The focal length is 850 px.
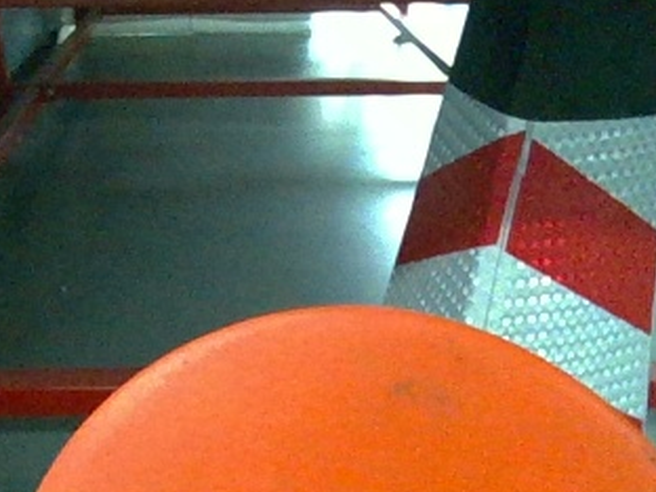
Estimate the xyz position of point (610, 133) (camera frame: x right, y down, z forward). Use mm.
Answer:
(157, -61, 511)

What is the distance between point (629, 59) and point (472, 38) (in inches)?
3.48

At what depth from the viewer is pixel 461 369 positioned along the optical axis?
0.06 meters

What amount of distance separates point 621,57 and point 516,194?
89 millimetres

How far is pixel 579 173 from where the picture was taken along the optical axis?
510mm

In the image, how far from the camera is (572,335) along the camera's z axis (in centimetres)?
54.0

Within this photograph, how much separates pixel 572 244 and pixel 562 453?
47.5 cm

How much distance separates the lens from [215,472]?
0.06 m

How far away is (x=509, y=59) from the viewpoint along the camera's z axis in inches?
19.80

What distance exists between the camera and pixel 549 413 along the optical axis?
0.211ft

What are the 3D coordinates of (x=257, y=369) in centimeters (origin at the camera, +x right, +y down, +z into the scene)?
(-0.5, 0.9, 6.3)

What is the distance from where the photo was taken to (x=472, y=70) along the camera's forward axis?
54.4cm

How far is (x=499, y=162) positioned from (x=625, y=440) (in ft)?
1.49

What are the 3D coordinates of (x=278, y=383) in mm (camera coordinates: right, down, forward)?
(-4, 10, 62)

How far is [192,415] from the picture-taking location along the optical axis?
0.202ft

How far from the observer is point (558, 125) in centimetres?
49.9
